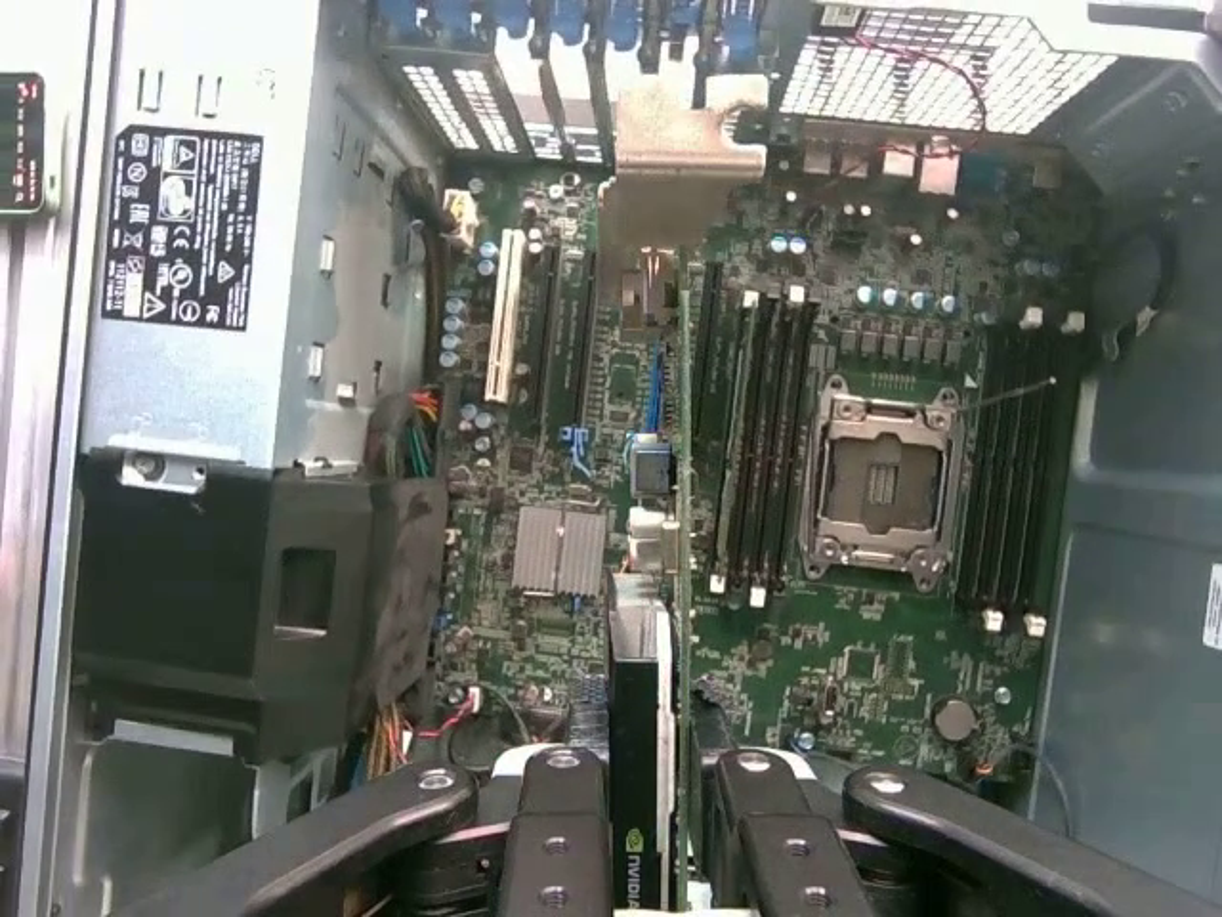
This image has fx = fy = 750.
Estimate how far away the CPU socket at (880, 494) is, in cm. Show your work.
True span ~ 8.4 cm
Edge pixels: (873, 568), (891, 401)
Span in pixels = sqrt((891 - 873)**2 + (568 - 401)**2) = 168 px
Depth = focal length * true span / span in pixels = 750 * 8.4 / 168 = 37.5 cm
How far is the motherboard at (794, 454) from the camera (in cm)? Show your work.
True span ~ 31.1 cm
Edge pixels: (440, 438), (1063, 467)
Span in pixels = sqrt((1063 - 440)**2 + (467 - 438)**2) = 624 px
Depth = focal length * true span / span in pixels = 750 * 31.1 / 624 = 37.4 cm
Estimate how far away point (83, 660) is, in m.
0.253
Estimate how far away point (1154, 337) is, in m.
0.321
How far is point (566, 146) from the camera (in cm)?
36.2
